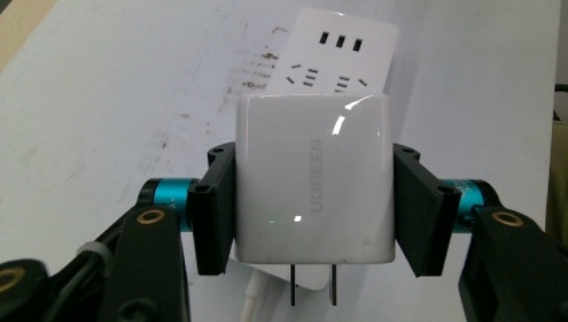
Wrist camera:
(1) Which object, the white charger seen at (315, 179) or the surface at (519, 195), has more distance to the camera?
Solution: Looks like the surface at (519, 195).
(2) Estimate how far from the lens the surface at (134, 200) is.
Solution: Close to 23.6 centimeters.
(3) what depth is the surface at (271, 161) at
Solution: Approximately 7.8 centimeters.
